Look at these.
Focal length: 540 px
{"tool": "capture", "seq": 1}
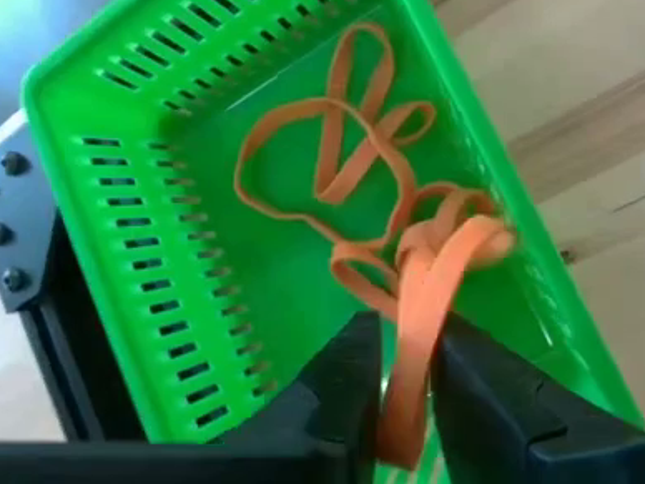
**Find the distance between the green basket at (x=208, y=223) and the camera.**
19.3 cm.

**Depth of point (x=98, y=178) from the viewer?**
16.5 cm.

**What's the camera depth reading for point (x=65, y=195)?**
15.4 cm.

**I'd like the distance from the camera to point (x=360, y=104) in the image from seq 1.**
17.2 cm.

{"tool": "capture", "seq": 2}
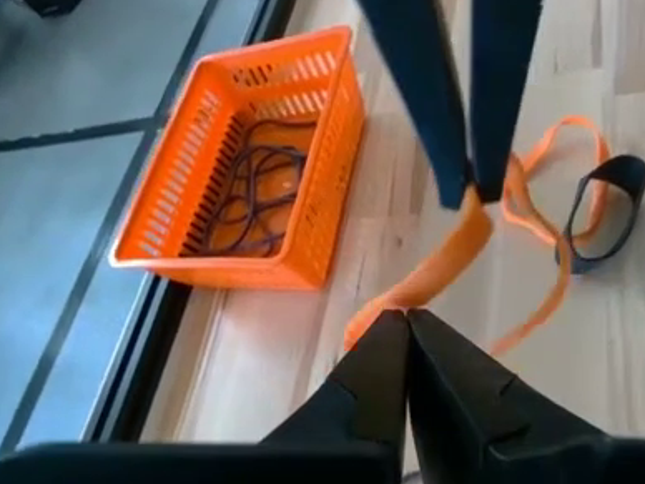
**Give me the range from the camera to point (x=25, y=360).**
174.7 cm.

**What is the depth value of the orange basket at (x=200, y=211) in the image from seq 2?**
33.7 cm.

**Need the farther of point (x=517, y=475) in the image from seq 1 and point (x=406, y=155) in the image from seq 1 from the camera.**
Point (x=406, y=155) in the image from seq 1.

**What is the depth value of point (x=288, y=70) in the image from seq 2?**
33.5 cm.

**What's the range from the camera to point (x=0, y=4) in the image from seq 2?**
368.4 cm.

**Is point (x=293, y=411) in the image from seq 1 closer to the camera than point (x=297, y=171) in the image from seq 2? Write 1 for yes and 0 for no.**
1

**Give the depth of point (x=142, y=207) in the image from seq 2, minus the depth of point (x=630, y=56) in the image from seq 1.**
16.4 cm.

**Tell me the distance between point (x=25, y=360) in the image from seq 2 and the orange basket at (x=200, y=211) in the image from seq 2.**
169.2 cm.

